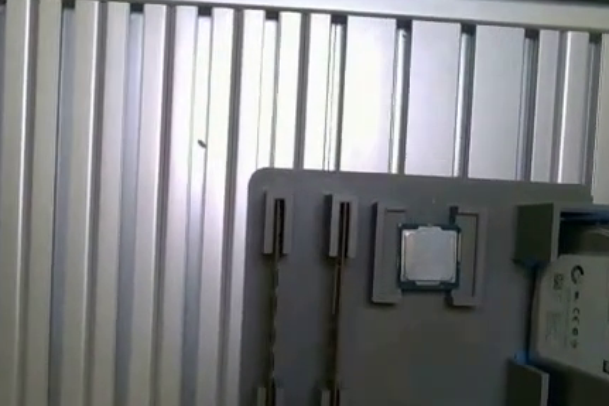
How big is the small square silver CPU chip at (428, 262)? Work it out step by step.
Actual size ≈ 3.7 cm
Endpoints: (428, 225), (428, 289)
Apparent size = 289 − 225 = 64 px
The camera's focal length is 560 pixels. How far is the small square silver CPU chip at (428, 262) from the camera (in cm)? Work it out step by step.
Distance from the camera = focal length × actual size ÷ apparent size = 560 × 3.7 ÷ 64 = 32.4 cm
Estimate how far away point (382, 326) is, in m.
0.331
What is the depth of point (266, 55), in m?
0.329
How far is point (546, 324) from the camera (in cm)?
31.3
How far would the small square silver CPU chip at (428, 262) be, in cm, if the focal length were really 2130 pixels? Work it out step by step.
Distance from the camera = focal length × actual size ÷ apparent size = 2130 × 3.7 ÷ 64 = 123.1 cm
